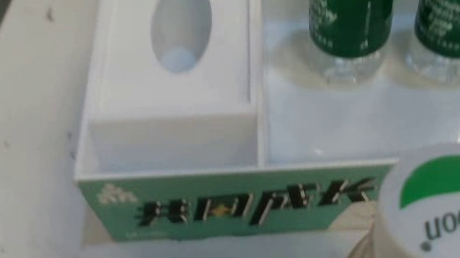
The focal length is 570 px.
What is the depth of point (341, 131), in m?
0.42
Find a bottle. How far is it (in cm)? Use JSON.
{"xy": [350, 8], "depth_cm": 37.2}
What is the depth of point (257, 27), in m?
0.37
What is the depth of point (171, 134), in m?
0.35
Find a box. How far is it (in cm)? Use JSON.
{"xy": [227, 142], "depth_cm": 35.4}
